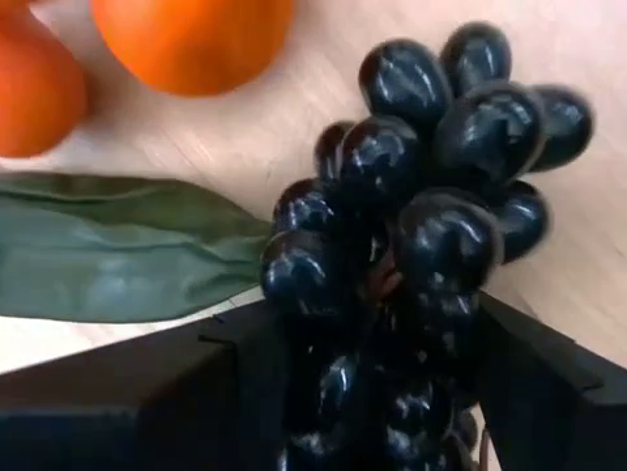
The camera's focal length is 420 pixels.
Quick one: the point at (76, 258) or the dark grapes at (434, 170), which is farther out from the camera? The point at (76, 258).
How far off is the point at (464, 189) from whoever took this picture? Around 0.076 m.
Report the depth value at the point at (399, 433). Around 0.081 m.
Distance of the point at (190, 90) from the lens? Around 0.093 m.
